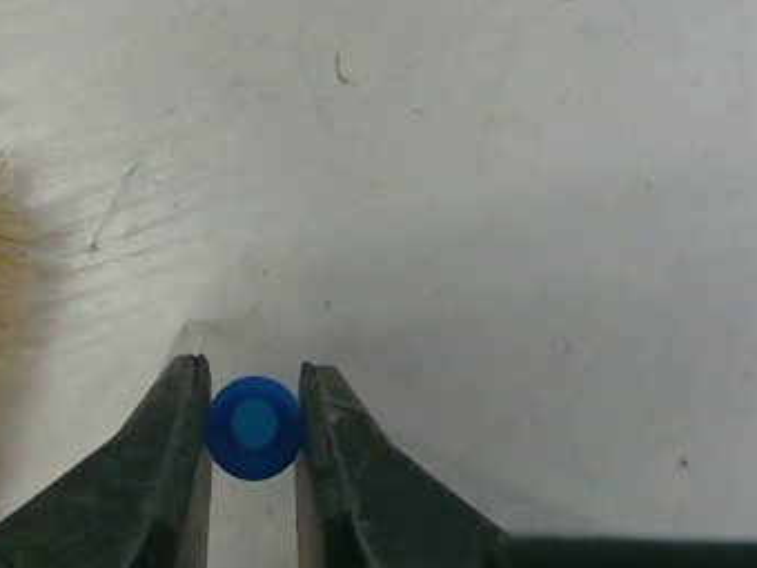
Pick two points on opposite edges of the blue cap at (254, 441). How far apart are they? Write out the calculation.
Real size ≈ 1.3 cm
Edges: (254, 377), (254, 480)
Apparent size = 480 − 377 = 103 px
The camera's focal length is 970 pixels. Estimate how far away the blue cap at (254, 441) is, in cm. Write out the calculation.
Depth = focal length × real size / apparent size = 970 × 1.3 / 103 = 12.2 cm
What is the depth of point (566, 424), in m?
0.214
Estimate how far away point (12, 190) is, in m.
0.206
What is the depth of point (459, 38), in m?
0.215
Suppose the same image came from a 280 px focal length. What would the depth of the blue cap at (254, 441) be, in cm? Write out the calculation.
Depth = focal length × real size / apparent size = 280 × 1.3 / 103 = 3.5 cm
